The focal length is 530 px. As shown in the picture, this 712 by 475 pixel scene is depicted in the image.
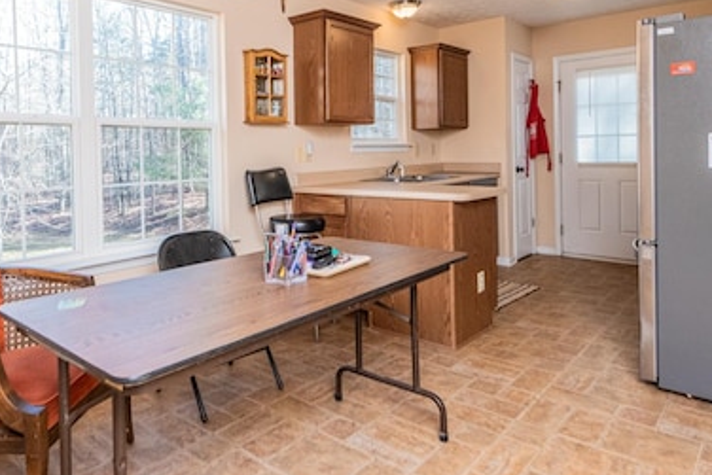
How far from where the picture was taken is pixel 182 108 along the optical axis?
131 inches

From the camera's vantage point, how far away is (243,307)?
1712 mm

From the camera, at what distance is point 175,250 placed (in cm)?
302

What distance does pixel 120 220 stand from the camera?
3056 mm

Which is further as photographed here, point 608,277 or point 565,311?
point 608,277

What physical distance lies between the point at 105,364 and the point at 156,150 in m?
2.24

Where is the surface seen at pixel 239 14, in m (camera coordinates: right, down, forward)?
(-0.83, -1.58, 3.51)

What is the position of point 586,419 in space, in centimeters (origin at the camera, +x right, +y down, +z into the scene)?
(102, 80, 265)

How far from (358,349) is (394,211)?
1.12 m

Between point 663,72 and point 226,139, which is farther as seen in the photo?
point 226,139

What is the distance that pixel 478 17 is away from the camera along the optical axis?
5.43 metres

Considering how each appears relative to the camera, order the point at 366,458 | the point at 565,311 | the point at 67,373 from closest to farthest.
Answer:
1. the point at 67,373
2. the point at 366,458
3. the point at 565,311

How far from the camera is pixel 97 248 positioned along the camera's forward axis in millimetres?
2936

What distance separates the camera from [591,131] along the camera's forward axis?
5842 mm

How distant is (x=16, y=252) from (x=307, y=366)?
5.60 ft

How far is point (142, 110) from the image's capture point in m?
3.08

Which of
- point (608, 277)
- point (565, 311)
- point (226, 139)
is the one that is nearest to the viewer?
point (226, 139)

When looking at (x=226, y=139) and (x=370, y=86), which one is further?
(x=370, y=86)

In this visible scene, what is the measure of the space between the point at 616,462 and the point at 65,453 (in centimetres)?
202

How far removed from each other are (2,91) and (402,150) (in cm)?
379

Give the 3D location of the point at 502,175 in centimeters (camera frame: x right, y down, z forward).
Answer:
(151, -69, 569)

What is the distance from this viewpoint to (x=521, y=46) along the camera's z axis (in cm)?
582

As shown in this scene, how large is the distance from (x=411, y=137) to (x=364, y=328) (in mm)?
2521
